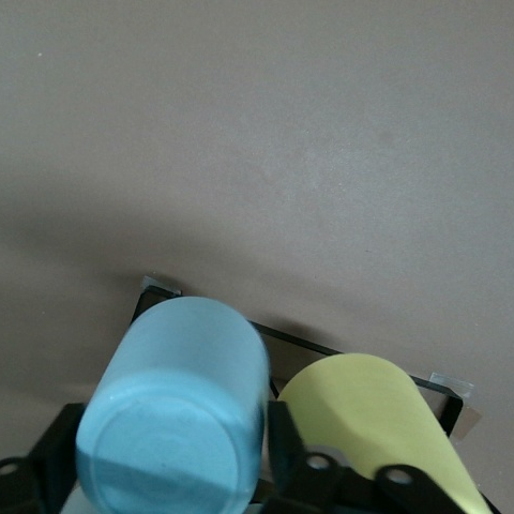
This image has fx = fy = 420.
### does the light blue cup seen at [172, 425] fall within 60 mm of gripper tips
Yes.

